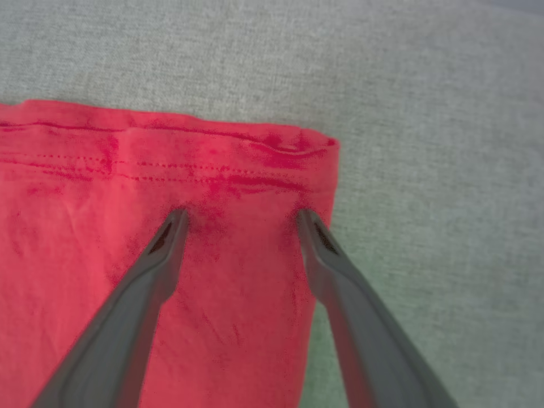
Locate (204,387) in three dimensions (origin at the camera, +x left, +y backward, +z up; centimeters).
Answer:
(3.0, -12.0, -8.1)

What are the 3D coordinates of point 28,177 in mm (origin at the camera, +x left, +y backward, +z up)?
(120, -121, 13)

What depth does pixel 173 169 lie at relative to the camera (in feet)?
0.39

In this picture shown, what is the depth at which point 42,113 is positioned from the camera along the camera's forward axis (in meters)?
0.12

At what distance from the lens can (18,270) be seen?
11.7cm

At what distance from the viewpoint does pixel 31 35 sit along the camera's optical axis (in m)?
0.13

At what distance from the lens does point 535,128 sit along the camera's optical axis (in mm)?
134

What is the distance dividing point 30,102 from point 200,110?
89mm

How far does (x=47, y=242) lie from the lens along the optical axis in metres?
0.12

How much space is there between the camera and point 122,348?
0.190 ft

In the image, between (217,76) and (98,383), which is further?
(217,76)

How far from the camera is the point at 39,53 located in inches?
4.98

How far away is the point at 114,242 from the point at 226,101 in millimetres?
84

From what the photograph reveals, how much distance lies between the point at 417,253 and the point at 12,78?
21.6 centimetres

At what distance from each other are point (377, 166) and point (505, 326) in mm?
85

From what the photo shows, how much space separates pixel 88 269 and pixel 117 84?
91 millimetres

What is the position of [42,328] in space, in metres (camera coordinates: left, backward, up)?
(0.104, -0.112, -0.057)

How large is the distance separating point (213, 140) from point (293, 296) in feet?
0.26

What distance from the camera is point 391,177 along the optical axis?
0.428 ft

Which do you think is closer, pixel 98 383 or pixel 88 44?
pixel 98 383
